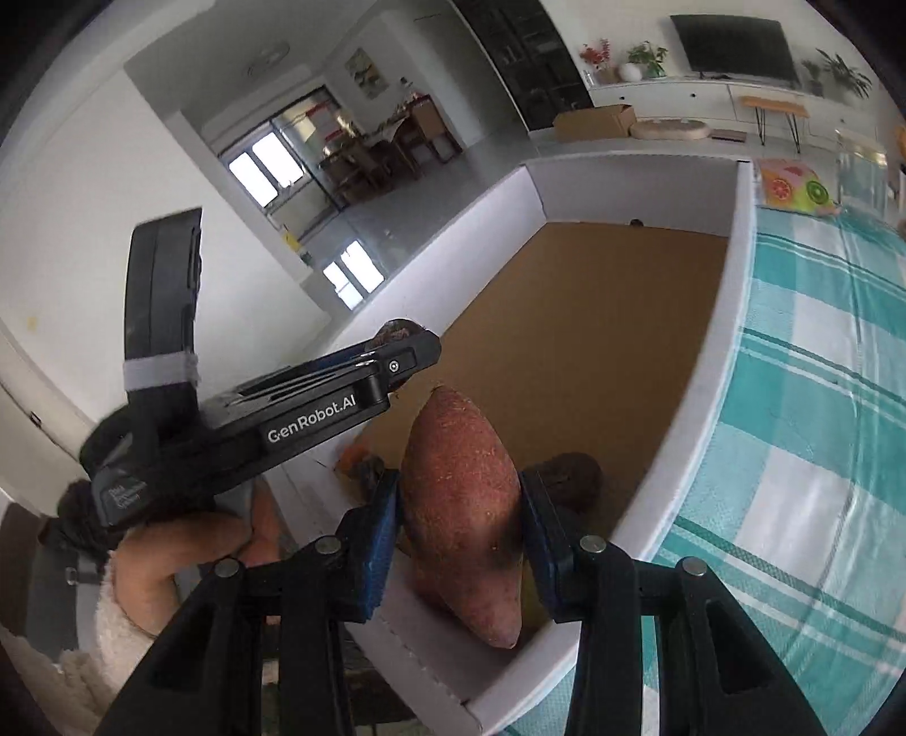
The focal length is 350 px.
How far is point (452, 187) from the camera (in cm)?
266.6
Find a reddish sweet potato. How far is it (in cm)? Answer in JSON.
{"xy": [457, 476], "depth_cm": 9.9}
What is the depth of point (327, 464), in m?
0.333
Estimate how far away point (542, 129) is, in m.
2.489
